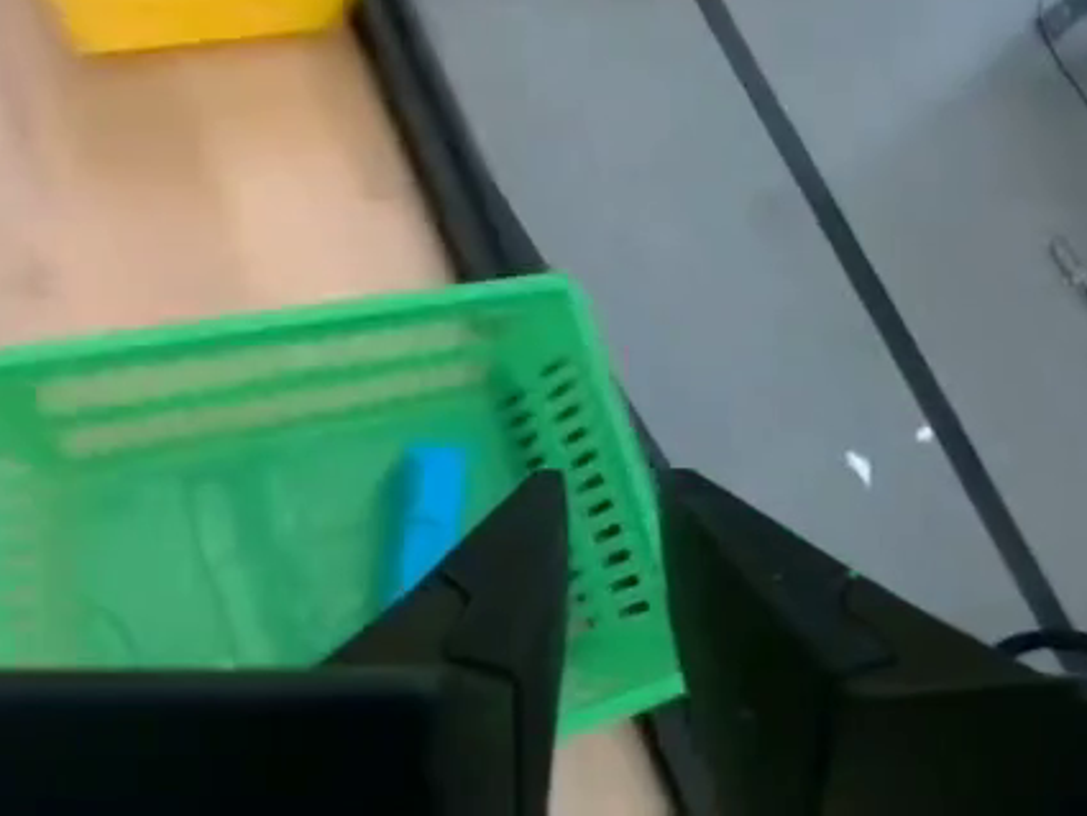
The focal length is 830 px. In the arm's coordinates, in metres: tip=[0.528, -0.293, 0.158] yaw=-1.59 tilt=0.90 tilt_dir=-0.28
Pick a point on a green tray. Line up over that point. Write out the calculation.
Green tray: at (249, 510)
Spot straight below the gripper: (414, 659)
Offset right in the image: about -0.048 m
Offset up in the image: about 0.035 m
Image right, in the arm's axes = (cos(yaw), sin(yaw)) = (cos(-1.59), sin(-1.59)) = (-0.019, -1.000)
Image up, in the arm's axes = (-sin(yaw), cos(yaw)) = (1.000, -0.019)
Move = offset right * image right + offset up * image up = -0.048 * (-0.019, -1.000) + 0.035 * (1.000, -0.019) = (0.036, 0.047) m
Target = tip + move = (0.528, -0.293) + (0.036, 0.047) = (0.564, -0.246) m
Distance to move = sqrt(0.036^2 + 0.047^2) = 0.059 m
Already lined up (within 0.02 m)? 0.059 >= 0.02, so no
